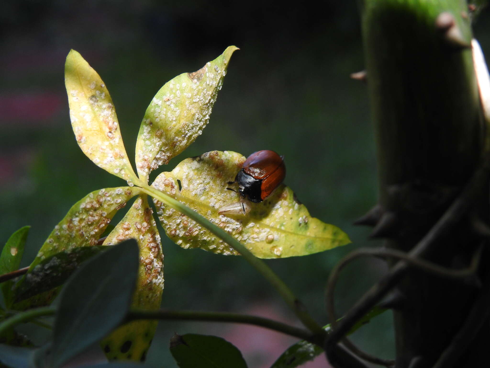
Tell me the distance between the camera and the spot at <261, 216>. Answer in inches.
Answer:
About 5.7 inches
What's nearer the camera in this picture, the spot at <121, 261> or the yellowing leaf at <250, 228>?
Answer:
The spot at <121, 261>
Please report the distance between the lens and the plant stem at <245, 254>. Answer in inches.
Answer:
About 5.1 inches
Estimate the camera's range to the green stem at <222, 318>. Answer in inches.
Answer:
About 4.5 inches
the spot at <237, 219> or the spot at <423, 59> nearer to camera
Answer:
The spot at <423, 59>
